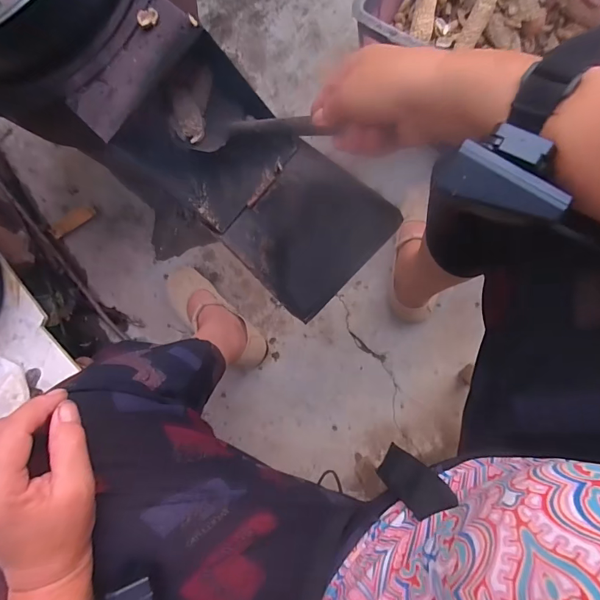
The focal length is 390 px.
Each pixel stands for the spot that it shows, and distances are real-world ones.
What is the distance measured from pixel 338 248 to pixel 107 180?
0.60 metres

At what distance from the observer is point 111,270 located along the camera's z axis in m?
0.84

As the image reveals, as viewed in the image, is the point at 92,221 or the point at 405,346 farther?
the point at 92,221

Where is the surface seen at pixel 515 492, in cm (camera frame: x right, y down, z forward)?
(11.1, 9.9, 19.9)

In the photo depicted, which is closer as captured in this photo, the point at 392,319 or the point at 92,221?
the point at 392,319

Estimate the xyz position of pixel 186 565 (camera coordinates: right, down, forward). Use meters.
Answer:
(-0.088, 0.206, 0.301)

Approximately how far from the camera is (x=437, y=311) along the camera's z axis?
70.8cm

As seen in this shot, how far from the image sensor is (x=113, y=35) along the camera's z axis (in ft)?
1.51

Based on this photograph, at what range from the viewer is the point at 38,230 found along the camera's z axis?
0.85 meters

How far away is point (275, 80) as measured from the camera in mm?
814

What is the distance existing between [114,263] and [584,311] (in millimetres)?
835

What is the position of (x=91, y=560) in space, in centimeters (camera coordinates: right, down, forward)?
(-15.4, 19.3, 28.7)

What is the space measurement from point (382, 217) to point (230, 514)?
35.5 centimetres

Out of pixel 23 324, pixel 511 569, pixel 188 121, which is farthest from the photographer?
pixel 23 324

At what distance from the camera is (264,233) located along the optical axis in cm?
53.8

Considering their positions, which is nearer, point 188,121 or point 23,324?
point 188,121

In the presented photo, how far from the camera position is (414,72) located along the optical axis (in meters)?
0.26

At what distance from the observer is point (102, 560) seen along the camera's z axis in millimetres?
291

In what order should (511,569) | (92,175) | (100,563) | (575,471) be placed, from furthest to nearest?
(92,175)
(100,563)
(575,471)
(511,569)

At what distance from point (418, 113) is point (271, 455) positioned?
2.212ft

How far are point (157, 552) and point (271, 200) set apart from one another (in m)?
0.42

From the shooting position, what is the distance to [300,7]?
31.82 inches

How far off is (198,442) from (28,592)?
15.6 cm
